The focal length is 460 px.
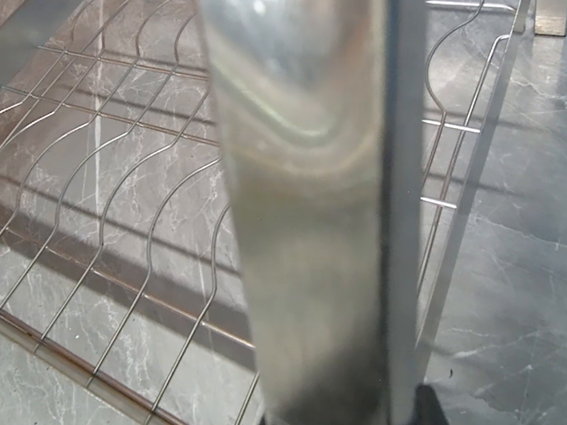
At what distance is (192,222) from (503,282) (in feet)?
0.63

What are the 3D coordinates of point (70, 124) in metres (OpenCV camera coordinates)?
(-0.171, -0.070, 0.409)

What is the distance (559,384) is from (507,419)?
26mm

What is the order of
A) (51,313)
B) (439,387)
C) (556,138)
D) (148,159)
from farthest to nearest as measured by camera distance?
(148,159), (51,313), (556,138), (439,387)

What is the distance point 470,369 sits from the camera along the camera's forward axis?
209 millimetres

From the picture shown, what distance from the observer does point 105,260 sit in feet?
1.06

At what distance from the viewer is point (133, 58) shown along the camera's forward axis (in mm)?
424

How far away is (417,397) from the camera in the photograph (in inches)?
3.49

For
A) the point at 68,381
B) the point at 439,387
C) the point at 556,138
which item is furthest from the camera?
the point at 68,381

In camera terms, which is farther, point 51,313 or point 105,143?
point 105,143

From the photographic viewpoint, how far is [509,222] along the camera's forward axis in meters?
0.23

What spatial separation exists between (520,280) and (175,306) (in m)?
0.19

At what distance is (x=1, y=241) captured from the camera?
1.209 ft

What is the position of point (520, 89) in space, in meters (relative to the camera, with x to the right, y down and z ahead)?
(0.148, -0.071, 0.261)

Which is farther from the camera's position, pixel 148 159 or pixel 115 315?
pixel 148 159

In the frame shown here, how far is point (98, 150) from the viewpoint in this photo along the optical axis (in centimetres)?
37.9

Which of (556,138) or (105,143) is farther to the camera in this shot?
(105,143)

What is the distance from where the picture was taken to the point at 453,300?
22.5 centimetres

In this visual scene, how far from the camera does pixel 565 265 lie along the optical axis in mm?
210

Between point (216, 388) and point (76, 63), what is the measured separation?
1.083 feet

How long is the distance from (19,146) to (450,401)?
0.38 meters

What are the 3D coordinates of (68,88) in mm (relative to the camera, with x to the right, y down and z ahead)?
(-186, -105, 436)

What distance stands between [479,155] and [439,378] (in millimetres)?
117
